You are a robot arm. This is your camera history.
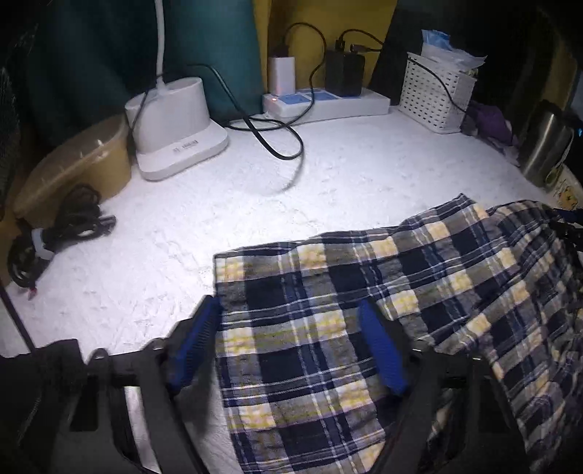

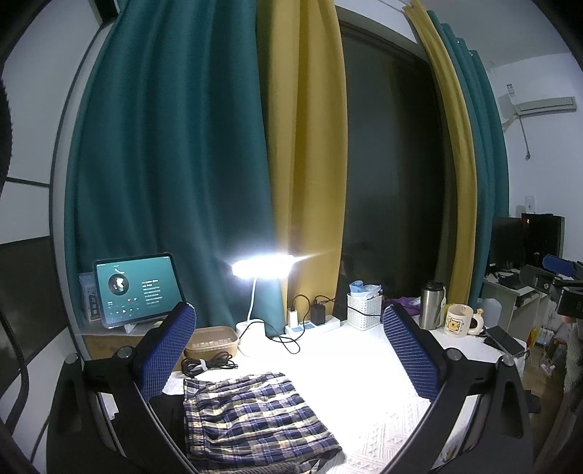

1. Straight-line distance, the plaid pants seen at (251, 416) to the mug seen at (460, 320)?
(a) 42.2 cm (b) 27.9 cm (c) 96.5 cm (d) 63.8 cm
d
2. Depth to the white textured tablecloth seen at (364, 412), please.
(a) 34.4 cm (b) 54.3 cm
a
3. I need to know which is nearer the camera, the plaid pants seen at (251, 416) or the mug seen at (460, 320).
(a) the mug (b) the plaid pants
b
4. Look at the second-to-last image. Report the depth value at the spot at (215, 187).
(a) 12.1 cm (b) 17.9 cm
b
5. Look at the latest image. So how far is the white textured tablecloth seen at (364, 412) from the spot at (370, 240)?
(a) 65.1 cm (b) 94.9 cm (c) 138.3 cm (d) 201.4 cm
a
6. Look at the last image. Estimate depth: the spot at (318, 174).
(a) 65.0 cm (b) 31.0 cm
a
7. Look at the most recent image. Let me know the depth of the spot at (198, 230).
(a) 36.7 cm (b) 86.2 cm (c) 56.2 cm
c
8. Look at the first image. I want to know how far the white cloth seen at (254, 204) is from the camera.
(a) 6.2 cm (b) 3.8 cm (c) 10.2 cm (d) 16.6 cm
d
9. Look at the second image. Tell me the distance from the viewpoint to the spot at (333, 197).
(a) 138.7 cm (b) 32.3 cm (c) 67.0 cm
c
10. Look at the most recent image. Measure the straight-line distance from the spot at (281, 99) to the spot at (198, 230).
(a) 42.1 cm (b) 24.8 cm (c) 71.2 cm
a
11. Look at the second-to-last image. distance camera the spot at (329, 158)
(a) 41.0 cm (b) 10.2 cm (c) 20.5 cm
c
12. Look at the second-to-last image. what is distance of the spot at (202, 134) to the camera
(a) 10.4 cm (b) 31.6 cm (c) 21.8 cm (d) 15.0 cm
c
